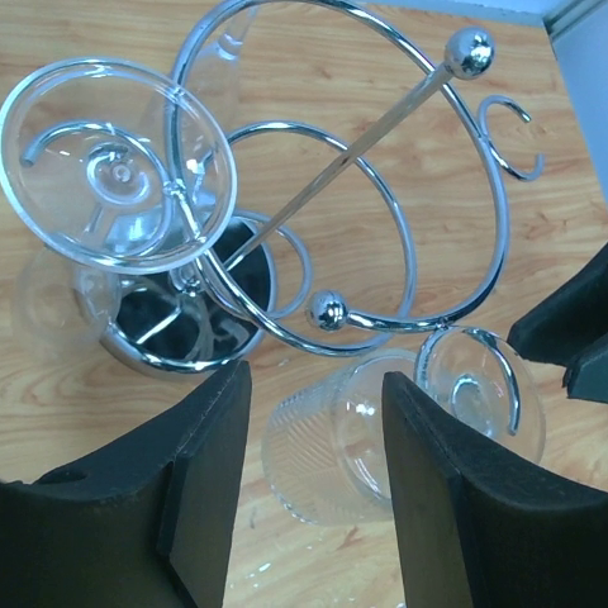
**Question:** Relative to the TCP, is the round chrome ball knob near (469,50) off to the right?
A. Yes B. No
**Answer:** A. Yes

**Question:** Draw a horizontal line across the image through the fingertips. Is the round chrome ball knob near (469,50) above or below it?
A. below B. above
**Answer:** B. above

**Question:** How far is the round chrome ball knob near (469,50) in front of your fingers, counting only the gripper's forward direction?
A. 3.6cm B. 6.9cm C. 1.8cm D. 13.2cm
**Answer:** B. 6.9cm

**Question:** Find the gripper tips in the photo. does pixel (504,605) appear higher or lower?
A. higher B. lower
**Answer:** B. lower

